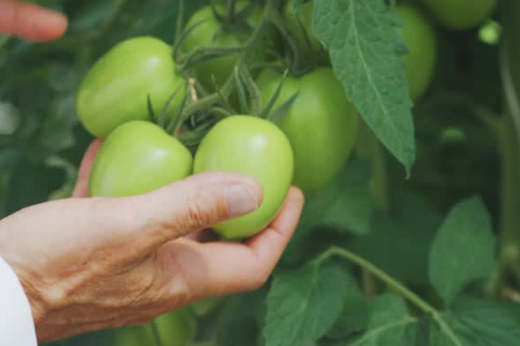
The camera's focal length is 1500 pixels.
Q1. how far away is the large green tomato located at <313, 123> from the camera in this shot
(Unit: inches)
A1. 28.9 in

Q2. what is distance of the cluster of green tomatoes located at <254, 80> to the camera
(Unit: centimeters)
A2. 75.3 cm

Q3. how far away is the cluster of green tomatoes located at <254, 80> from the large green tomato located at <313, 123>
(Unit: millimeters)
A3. 41 mm

